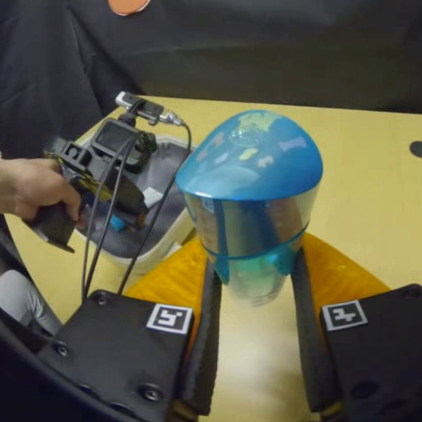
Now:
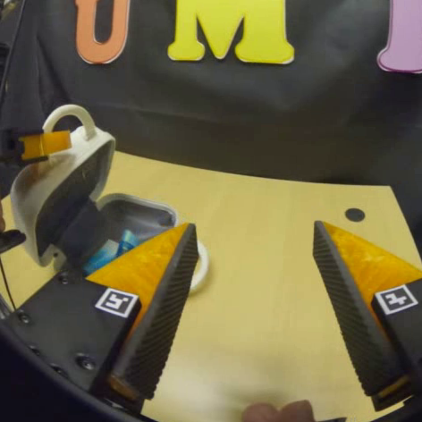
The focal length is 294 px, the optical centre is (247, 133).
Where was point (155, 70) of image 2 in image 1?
[187, 3]
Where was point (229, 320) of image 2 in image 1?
hidden
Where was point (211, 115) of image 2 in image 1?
[252, 42]
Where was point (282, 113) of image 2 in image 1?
[328, 31]
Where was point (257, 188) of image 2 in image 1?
[310, 117]
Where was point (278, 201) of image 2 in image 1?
[332, 131]
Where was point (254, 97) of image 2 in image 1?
[295, 16]
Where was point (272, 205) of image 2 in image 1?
[325, 135]
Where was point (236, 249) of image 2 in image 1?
hidden
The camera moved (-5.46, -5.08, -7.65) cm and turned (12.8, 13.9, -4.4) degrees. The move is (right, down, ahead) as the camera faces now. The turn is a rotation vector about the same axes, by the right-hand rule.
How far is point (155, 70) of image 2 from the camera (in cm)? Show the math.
Same point in image 1: (187, 3)
Lens distortion: too large to triangulate
Estimated depth ~ 88.9 cm
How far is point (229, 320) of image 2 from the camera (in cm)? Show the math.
Same point in image 1: hidden, so can't triangulate
Estimated depth ~ 40.0 cm
